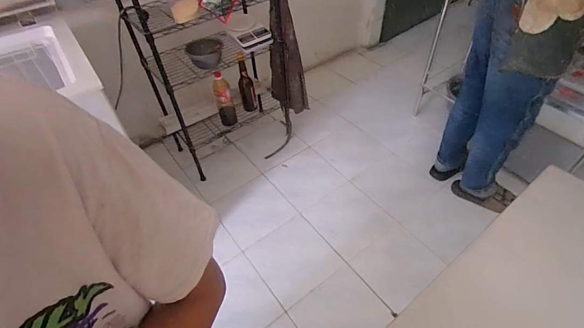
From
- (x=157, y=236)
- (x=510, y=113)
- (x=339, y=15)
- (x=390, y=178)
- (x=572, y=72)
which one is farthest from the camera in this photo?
(x=339, y=15)

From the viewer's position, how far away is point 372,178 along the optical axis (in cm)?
156.5

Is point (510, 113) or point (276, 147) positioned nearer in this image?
point (510, 113)

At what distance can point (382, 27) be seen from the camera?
2295 mm

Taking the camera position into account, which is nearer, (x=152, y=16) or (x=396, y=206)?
(x=152, y=16)

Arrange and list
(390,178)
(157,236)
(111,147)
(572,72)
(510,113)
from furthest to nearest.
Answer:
(390,178) → (572,72) → (510,113) → (157,236) → (111,147)

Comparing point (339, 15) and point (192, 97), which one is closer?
point (192, 97)

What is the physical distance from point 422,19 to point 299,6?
3.227 feet

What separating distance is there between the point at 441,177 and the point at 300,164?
0.657 m

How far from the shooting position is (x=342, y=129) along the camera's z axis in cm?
179.7

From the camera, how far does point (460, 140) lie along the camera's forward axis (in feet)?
4.654

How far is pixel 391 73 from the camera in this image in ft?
6.960

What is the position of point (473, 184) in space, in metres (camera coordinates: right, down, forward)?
(0.769, 0.085, 1.386)

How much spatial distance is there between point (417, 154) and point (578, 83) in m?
0.684

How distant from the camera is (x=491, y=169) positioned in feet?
4.324

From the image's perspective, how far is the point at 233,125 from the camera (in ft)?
5.018

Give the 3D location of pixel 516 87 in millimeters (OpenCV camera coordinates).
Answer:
(687, -235, 1002)

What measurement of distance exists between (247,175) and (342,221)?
51.3 centimetres

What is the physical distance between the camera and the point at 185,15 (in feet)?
3.691

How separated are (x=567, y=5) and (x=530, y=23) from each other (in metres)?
0.074

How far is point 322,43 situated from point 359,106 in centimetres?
50.6

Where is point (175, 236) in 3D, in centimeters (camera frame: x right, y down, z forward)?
(-11.2, 6.9, 31.3)

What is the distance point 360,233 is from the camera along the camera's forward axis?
1381 mm
